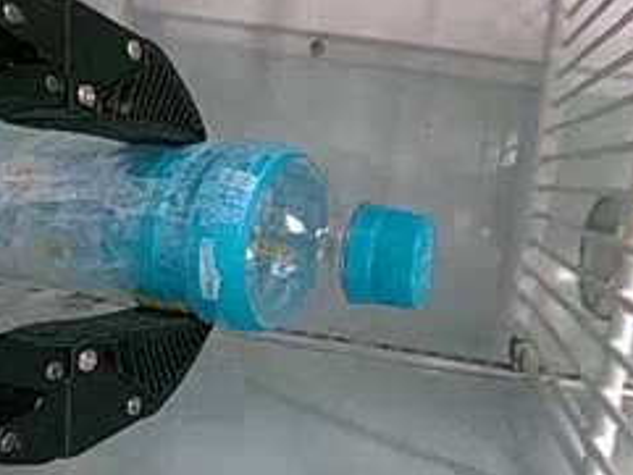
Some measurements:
the spot at (95, 468) distance to camera: 198mm
distance between the spot at (214, 80) and the spot at (608, 213): 262mm
the spot at (592, 421) camera distance: 186mm
measured depth of the spot at (295, 38): 366mm
